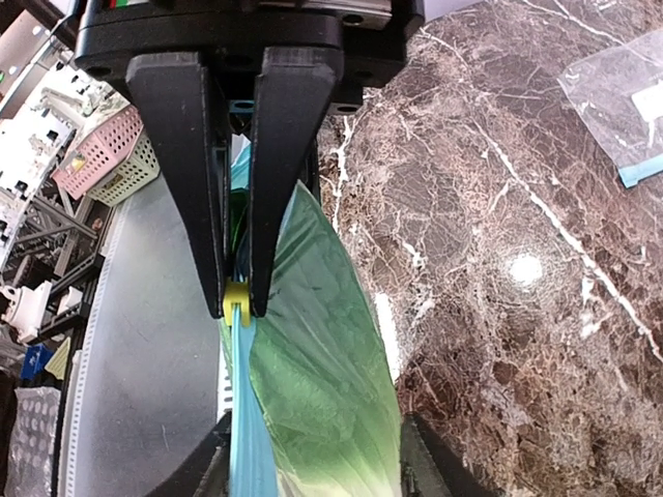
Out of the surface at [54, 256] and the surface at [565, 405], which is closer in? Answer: The surface at [565, 405]
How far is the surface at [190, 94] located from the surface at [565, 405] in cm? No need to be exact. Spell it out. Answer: Twenty-five centimetres
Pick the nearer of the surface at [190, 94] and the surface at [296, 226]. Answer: The surface at [190, 94]
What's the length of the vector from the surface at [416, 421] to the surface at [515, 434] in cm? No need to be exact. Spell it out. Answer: Sixteen centimetres
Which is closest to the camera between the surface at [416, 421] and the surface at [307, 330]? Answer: The surface at [416, 421]
